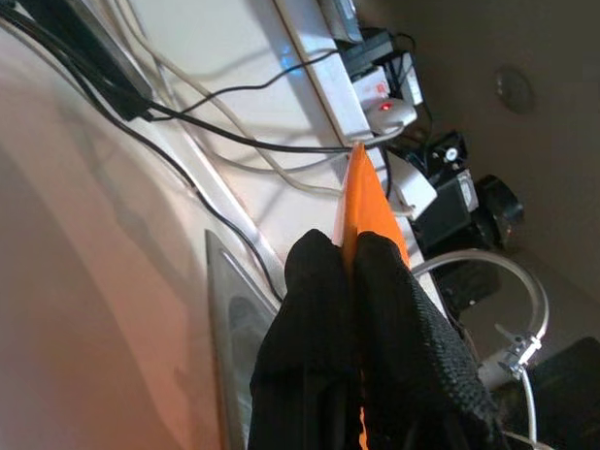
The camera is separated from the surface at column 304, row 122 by 52.7 cm.
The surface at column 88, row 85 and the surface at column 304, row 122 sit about 26.0 cm from each other.
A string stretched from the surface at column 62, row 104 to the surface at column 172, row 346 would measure 20.5 cm.
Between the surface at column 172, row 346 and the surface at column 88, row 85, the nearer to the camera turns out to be the surface at column 172, row 346.
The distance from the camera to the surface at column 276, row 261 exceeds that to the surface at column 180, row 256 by 25.5 cm.
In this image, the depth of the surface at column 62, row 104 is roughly 30.4 cm.
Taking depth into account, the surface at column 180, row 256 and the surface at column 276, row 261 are 26.7 cm apart.
